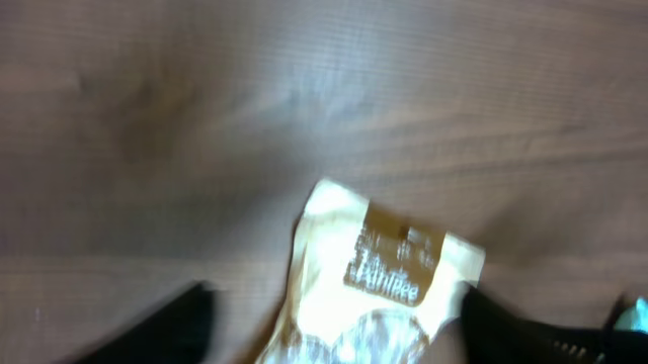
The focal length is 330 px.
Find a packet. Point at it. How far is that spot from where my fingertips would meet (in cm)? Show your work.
Where the fingertips would meet: pixel (322, 299), depth ≈ 9.5 cm
Packet: pixel (381, 268), depth ≈ 24.3 cm
Forward = object depth - fingertip depth = 24.3 - 9.5 = 14.8 cm
Right of the fingertips ≈ 4.2 cm
Down from the fingertips ≈ 3.0 cm
Total distance = √(forward² + right² + down²) = √(14.8² + 4.2² + 3.0²) = 15.7 cm
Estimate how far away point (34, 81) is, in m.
0.193
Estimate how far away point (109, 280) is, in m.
0.233
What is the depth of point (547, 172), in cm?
28.1
